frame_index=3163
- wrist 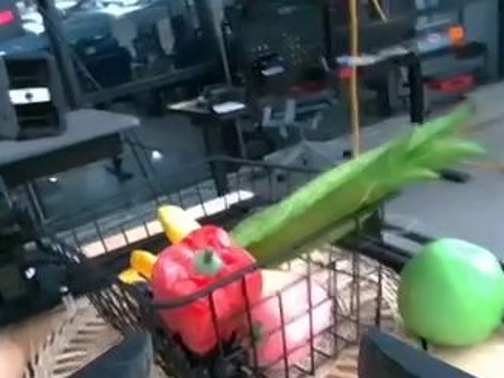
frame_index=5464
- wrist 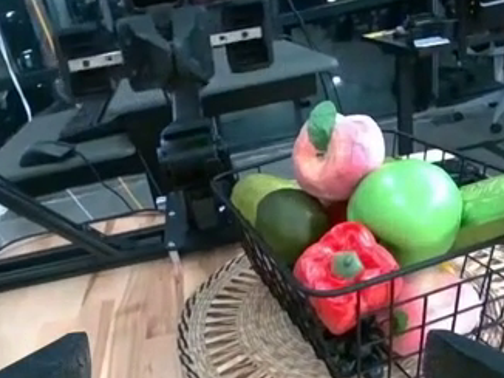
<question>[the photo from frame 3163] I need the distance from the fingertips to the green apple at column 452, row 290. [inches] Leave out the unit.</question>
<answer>12</answer>
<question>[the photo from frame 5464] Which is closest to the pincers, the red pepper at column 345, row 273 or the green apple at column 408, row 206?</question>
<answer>red pepper</answer>
